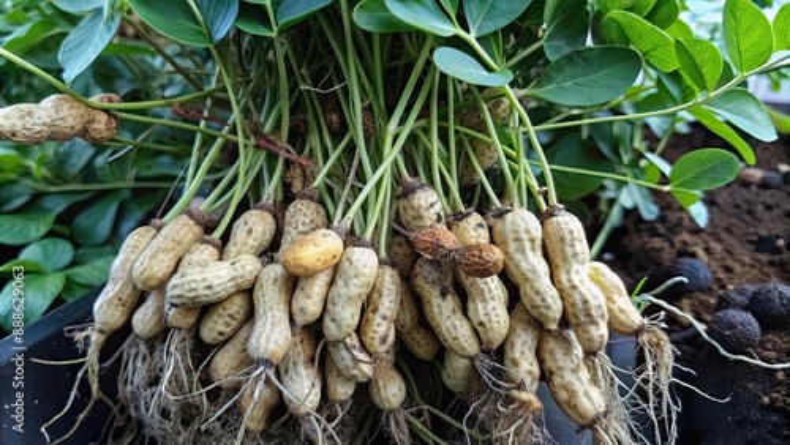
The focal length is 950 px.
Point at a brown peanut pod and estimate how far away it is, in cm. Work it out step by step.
Position in the image: (575, 278)
Edge pixels: (555, 207), (596, 352)
Apparent span = √((596 − 555)² + (352 − 207)²) = 151 px
Real span ≈ 4.7 cm
Distance = focal length × real span ÷ apparent span = 950 × 4.7 ÷ 151 = 29.6 cm
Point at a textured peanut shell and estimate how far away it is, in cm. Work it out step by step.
Position in the image: (528, 264)
Edge pixels: (506, 209), (553, 329)
Apparent span = √((553 − 506)² + (329 − 209)²) = 129 px
Real span ≈ 4.0 cm
Distance = focal length × real span ÷ apparent span = 950 × 4.0 ÷ 129 = 29.5 cm
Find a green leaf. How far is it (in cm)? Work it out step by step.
Position in the image: (588, 76)
Edge pixels: (528, 92), (640, 62)
Apparent span = √((640 − 528)² + (92 − 62)²) = 116 px
Real span ≈ 3.8 cm
Distance = focal length × real span ÷ apparent span = 950 × 3.8 ÷ 116 = 31.1 cm
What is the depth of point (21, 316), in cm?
35.3
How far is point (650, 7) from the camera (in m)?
0.324
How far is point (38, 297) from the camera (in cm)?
35.8
